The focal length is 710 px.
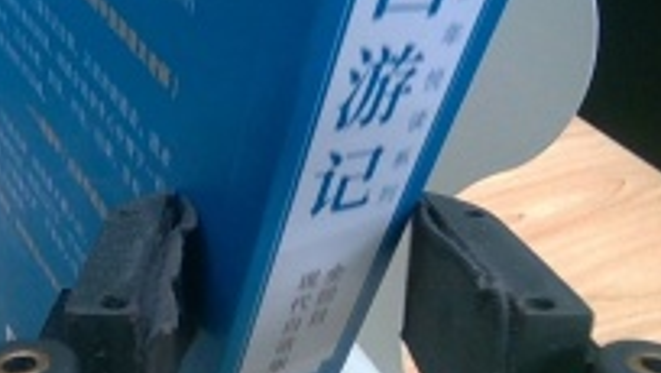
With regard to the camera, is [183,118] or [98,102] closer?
[183,118]

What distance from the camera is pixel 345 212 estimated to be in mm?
82

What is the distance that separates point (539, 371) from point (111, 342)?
4.4 centimetres

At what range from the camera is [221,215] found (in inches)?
3.24

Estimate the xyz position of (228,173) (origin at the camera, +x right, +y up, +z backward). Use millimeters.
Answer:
(-12, 1, -80)

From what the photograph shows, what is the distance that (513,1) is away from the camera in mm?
211

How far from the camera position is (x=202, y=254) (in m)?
0.086

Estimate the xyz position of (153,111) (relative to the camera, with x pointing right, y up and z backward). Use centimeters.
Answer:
(-2.4, 1.0, -9.1)

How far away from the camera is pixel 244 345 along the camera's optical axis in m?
0.086

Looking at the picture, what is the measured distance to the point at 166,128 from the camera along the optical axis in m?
0.089

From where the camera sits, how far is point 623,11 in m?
1.199

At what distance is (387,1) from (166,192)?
0.039 m

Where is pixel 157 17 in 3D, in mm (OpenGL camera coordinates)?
(-22, 21, -87)

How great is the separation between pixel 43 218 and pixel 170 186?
0.076 m

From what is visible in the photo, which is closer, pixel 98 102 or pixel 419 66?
pixel 419 66

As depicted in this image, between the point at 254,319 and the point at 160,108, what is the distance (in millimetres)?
30

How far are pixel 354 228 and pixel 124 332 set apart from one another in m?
0.031

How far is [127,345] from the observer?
0.066 metres

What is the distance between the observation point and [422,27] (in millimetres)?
73

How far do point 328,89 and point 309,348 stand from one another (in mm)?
40
